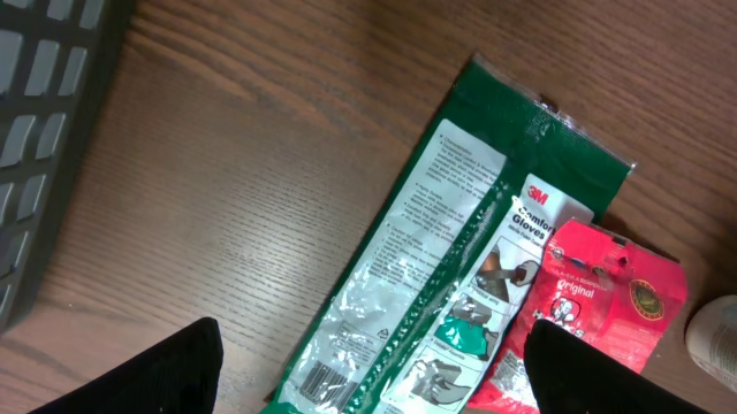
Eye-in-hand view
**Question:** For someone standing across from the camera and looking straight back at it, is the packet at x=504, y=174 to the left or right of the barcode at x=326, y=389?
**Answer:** left

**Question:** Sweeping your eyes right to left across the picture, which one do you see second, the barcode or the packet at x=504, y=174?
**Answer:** the barcode

